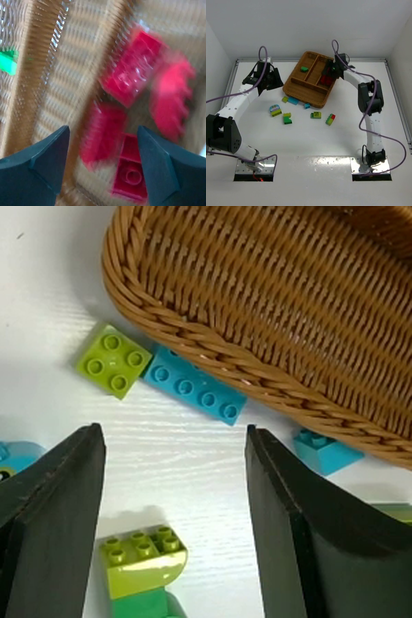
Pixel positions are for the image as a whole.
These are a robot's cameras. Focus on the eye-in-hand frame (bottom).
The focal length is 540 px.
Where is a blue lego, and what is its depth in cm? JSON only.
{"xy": [193, 386], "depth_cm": 30.8}
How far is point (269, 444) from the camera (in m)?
0.128
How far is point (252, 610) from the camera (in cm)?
36.5
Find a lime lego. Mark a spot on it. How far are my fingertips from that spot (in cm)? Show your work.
Where the fingertips would meet: pixel (173, 438), depth ~ 14.9 cm
Lime lego: pixel (114, 360), depth ~ 29.4 cm
Ahead = object depth - fingertip depth = 29.4 - 14.9 = 14.5 cm
Right of the fingertips ~ -3.9 cm
Down from the fingertips ~ -2.5 cm
Distance = sqrt(ahead**2 + right**2 + down**2) = sqrt(14.5**2 + (-3.9)**2 + (-2.5)**2) = 15.2 cm
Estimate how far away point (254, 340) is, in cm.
33.3
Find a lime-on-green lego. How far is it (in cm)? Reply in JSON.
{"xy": [143, 585], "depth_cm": 30.4}
